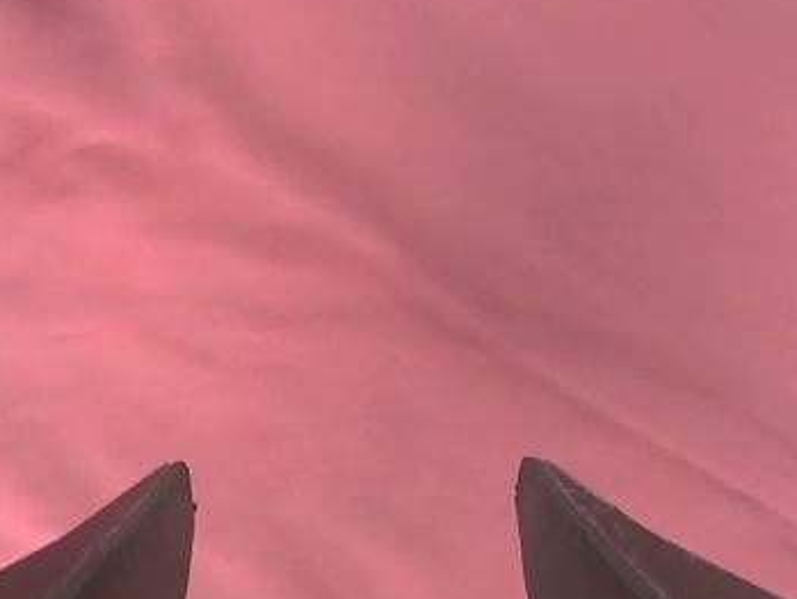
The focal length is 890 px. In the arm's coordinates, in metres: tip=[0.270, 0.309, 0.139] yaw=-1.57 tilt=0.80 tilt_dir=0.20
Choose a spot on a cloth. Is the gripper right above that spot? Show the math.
Cloth: at (350, 168)
Going straight down, the gripper lands at: (441, 397)
Error right in the image: about -0.027 m
Error up in the image: about 0.068 m
Image right, in the arm's axes = (cos(yaw), sin(yaw)) = (cos(-1.57), sin(-1.57)) = (0.001, -1.000)
Image up, in the arm's axes = (-sin(yaw), cos(yaw)) = (1.000, 0.001)
Move = error right * image right + error up * image up = -0.027 * (0.001, -1.000) + 0.068 * (1.000, 0.001) = (0.068, 0.027) m
Goal = tip + move = (0.270, 0.309) + (0.068, 0.027) = (0.338, 0.336) m
Length of the move = sqrt(0.068^2 + 0.027^2) = 0.073 m
Lined up (within 0.02 m)? 0.073 >= 0.02, so no
